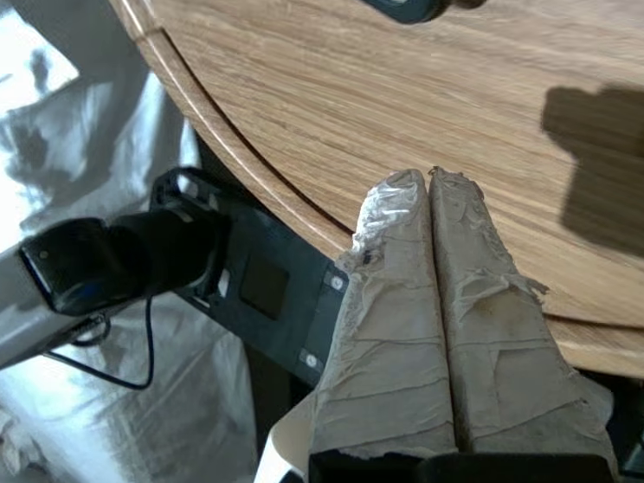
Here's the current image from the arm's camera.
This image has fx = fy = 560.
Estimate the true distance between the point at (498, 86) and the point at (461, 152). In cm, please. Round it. Around 3 centimeters.
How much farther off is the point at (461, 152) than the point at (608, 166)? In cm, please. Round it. The point at (461, 152) is farther by 3 centimeters.
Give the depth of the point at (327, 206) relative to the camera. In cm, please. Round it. I'd estimate 24 centimeters.
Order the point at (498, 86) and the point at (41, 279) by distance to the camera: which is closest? The point at (498, 86), by the look of it.
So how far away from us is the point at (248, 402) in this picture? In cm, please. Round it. Roughly 114 centimeters.
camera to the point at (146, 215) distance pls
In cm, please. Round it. 55 centimeters or so.
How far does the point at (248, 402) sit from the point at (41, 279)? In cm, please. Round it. I get 75 centimeters.
